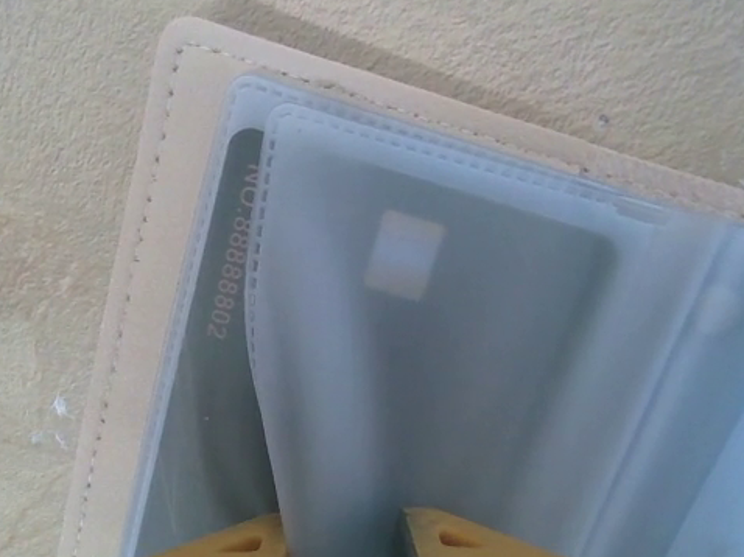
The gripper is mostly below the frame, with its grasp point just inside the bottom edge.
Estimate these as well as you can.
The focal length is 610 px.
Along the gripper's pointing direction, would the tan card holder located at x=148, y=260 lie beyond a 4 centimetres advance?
No.
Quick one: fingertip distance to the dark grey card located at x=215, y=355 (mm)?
The dark grey card located at x=215, y=355 is 35 millimetres away.
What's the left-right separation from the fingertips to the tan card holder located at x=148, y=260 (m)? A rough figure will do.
Roughly 0.03 metres to the left.
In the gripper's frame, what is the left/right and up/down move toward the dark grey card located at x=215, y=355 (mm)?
In the gripper's own frame, pointing the fingers straight at the dark grey card located at x=215, y=355 calls for a shift of 22 millimetres to the left and 24 millimetres up.
